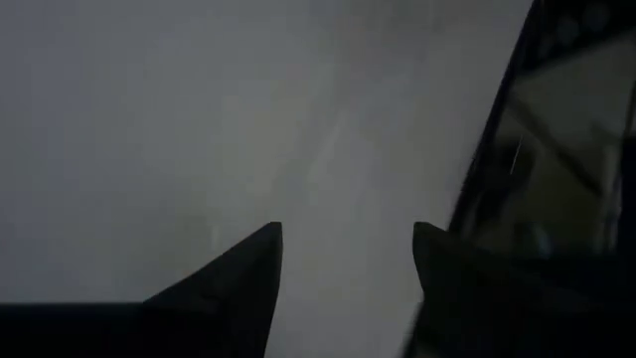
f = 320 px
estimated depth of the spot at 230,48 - 24.6 centimetres
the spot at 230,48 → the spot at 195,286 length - 22.7 centimetres
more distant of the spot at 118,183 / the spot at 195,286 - the spot at 118,183
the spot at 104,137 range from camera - 20.7 centimetres
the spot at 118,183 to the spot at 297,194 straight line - 12.5 centimetres
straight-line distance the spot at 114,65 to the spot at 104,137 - 5.0 centimetres
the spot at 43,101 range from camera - 19.6 centimetres
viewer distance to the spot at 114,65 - 21.3 centimetres
